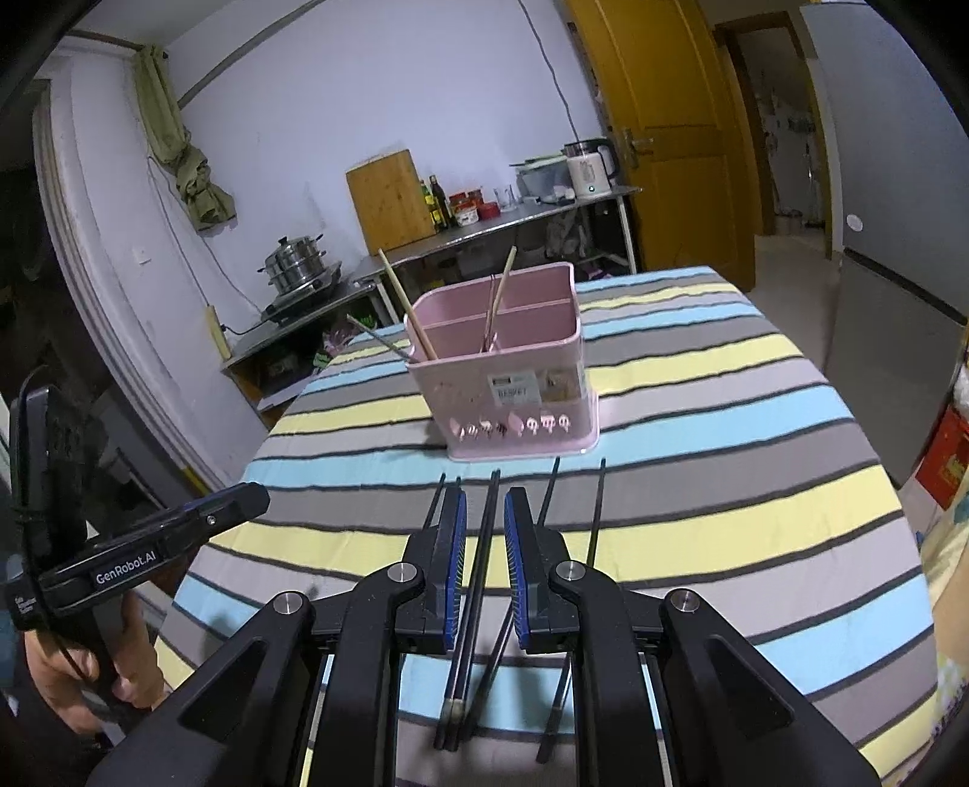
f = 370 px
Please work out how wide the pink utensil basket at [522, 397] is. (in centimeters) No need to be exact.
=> 14
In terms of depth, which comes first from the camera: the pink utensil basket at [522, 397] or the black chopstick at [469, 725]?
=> black chopstick
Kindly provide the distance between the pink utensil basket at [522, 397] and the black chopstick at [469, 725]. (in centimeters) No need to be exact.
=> 24
